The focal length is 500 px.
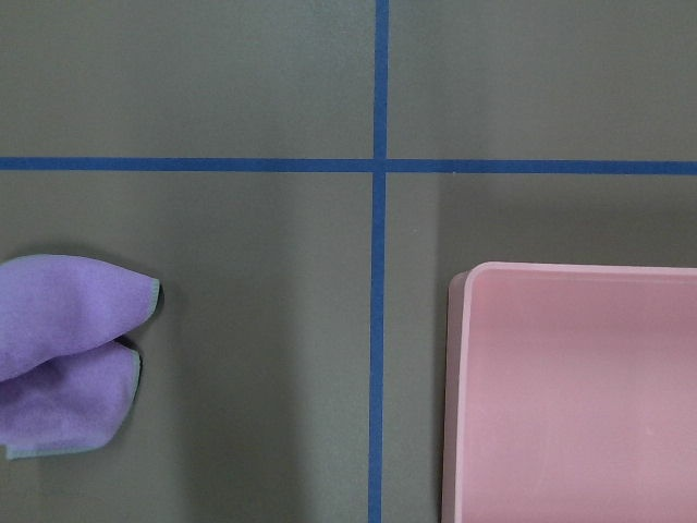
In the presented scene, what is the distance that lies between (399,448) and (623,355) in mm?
185

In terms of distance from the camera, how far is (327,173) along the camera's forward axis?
0.386 meters

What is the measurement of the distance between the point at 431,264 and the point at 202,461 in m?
0.234

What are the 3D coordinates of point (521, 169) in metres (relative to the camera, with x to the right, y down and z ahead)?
(0.131, -0.069, 0.384)

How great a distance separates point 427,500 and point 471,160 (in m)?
0.263

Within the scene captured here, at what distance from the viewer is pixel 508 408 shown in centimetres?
38.5

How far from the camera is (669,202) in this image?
1.257ft

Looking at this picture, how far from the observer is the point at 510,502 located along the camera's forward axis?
38.5 centimetres

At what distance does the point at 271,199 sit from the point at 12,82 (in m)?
0.222

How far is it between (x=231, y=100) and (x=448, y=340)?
24.5 cm

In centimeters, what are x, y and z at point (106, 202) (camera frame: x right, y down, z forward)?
(-18.9, -4.5, 39.0)

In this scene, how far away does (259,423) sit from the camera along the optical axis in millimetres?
389

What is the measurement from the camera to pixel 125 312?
0.370 meters

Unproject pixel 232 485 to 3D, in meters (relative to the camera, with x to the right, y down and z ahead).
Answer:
(-0.091, 0.175, 0.390)

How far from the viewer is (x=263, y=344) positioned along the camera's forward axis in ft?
1.275

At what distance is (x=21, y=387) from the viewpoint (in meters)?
0.330

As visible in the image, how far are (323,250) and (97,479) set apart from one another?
253mm

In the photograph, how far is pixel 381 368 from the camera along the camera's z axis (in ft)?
1.271
